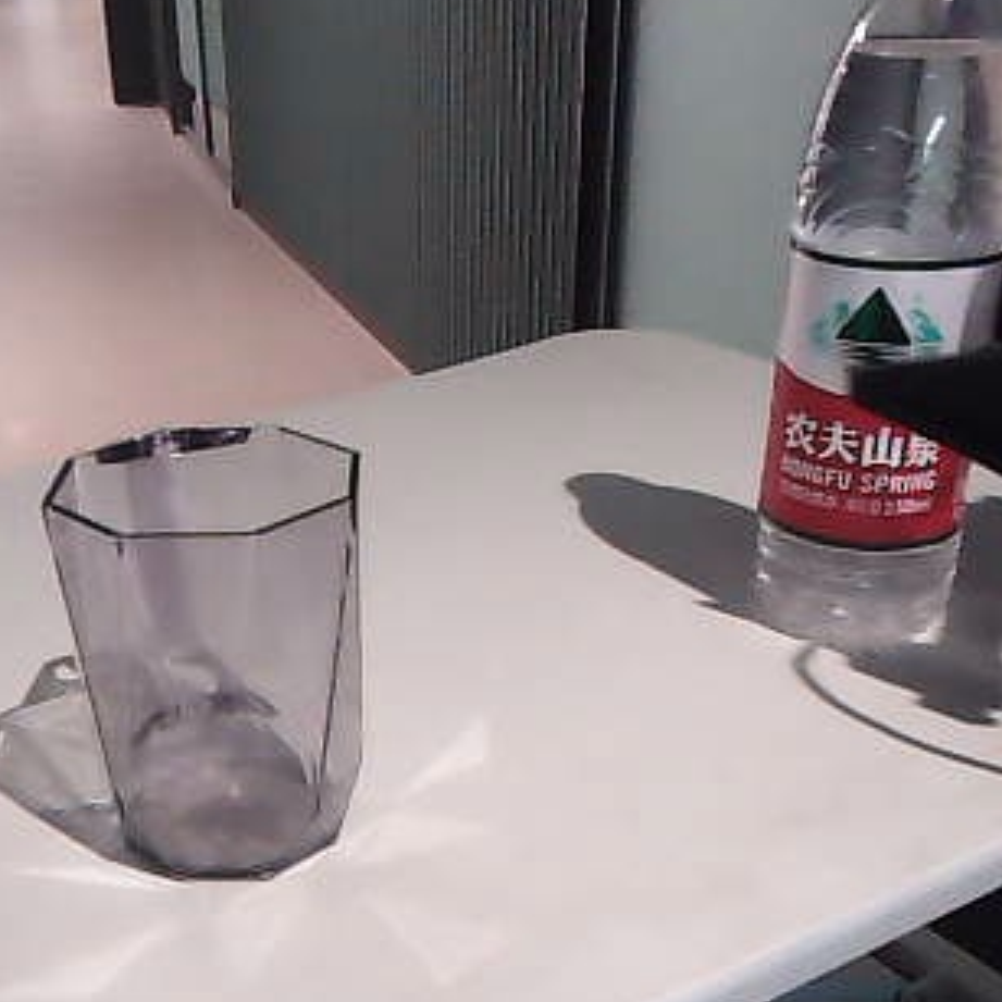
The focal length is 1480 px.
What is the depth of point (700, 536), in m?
0.589
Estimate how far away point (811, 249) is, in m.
0.461
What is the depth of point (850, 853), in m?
0.394
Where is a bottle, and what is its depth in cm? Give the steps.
Location: (908, 187)
Opposite edges: (792, 239), (1001, 276)
Span in the image = √((1001 - 792)² + (276 - 239)²) = 212 px
True span ≈ 6.2 cm
Depth = focal length · true span / span in the image = 1480 · 6.2 / 212 = 43.3 cm
